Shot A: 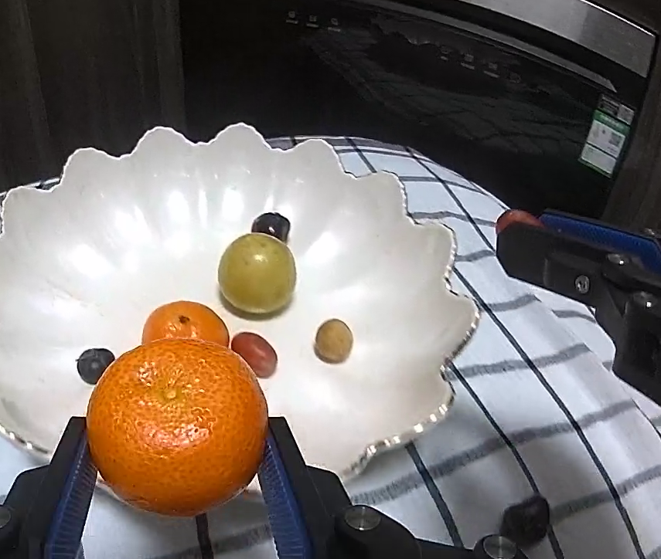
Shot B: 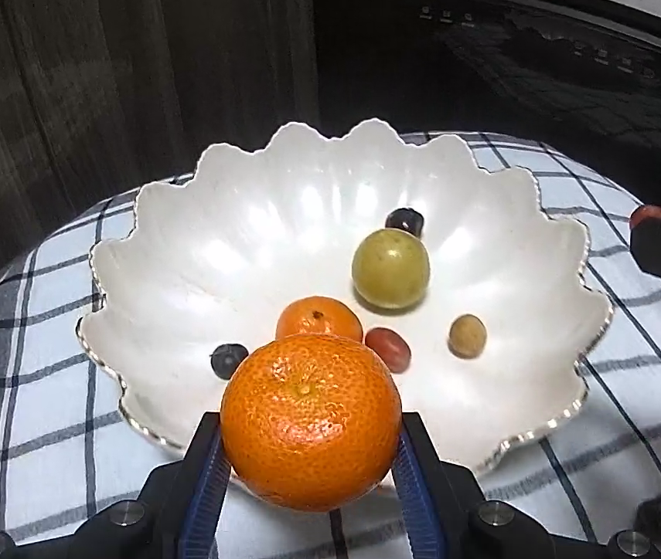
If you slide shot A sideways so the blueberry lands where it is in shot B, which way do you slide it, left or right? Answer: Right.
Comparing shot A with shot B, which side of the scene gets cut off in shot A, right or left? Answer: Left.
